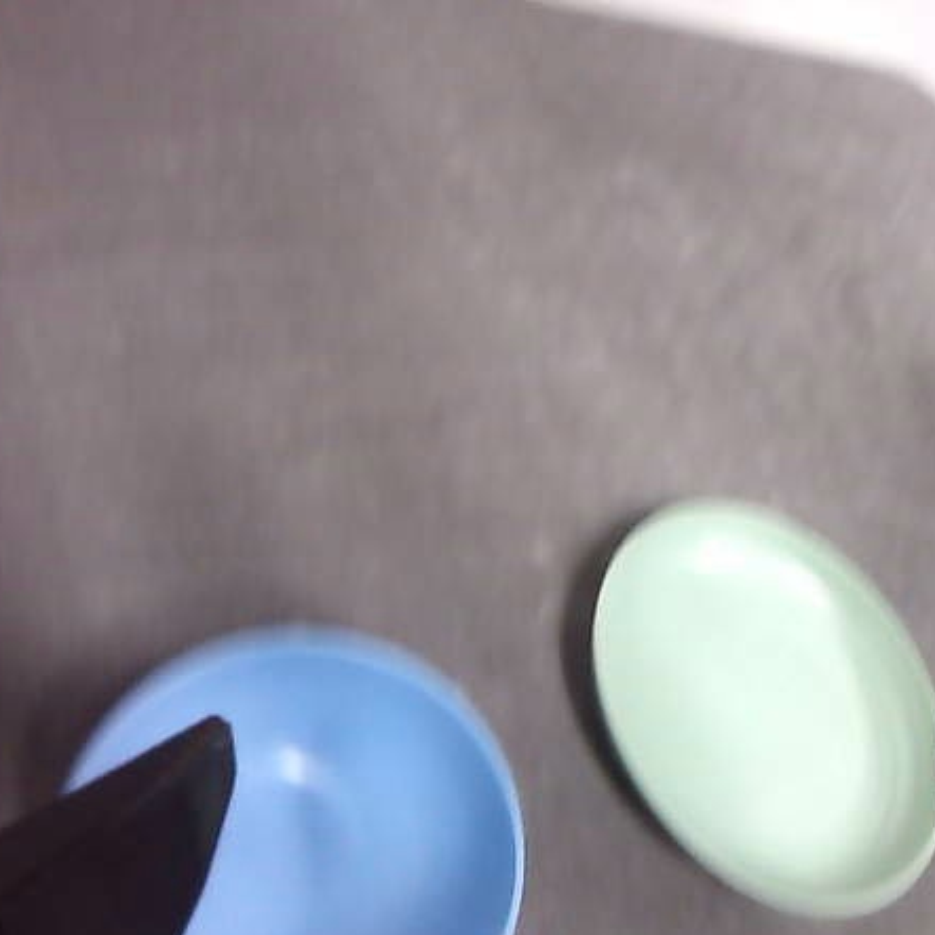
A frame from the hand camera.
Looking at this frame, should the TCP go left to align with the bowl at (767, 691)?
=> No.
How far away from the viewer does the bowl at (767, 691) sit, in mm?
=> 471 mm.
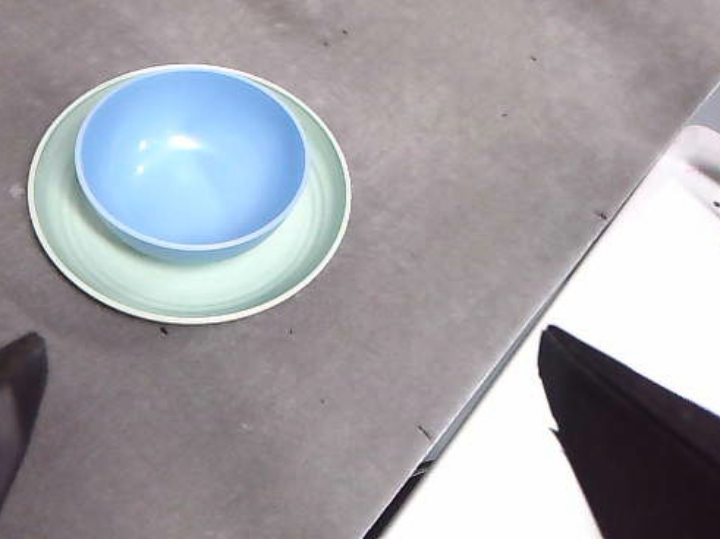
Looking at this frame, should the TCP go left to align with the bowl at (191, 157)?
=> Yes.
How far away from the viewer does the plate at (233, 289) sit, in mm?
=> 405 mm.
